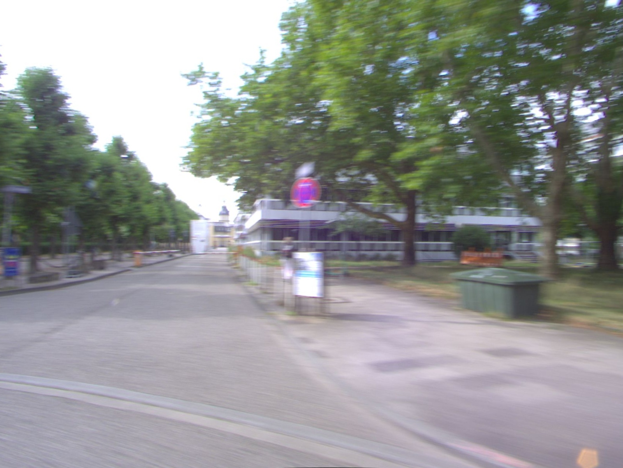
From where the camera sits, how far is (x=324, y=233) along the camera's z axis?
4162 centimetres

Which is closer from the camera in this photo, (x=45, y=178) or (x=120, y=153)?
(x=45, y=178)

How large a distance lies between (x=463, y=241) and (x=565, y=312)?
1145 inches

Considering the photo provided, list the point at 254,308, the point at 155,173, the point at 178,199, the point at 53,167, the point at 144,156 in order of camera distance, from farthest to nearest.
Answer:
the point at 178,199 → the point at 155,173 → the point at 144,156 → the point at 53,167 → the point at 254,308

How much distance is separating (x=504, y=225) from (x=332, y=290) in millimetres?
35091

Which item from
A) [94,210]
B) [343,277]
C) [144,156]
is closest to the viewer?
[343,277]

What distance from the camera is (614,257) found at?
1822 centimetres

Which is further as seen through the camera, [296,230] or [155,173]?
[155,173]

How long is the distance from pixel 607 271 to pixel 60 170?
2738cm

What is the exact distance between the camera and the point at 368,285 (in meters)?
13.6

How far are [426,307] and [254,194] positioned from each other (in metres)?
16.4

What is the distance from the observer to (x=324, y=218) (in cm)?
3636

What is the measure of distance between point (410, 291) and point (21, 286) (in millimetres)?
12798

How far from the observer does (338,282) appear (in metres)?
15.0

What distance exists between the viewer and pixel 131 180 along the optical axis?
32699mm

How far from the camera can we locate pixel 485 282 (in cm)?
746

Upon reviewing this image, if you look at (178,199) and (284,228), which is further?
(178,199)

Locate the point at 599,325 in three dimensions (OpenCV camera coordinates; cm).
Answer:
(477, 144, 609)

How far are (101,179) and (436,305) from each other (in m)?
24.3

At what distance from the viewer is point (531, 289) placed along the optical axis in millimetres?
7018

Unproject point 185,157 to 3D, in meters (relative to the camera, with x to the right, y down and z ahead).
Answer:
(-5.45, -3.20, 16.96)

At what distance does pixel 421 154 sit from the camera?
29.1ft

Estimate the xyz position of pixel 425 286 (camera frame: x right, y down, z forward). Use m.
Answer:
(3.63, 1.60, 11.94)
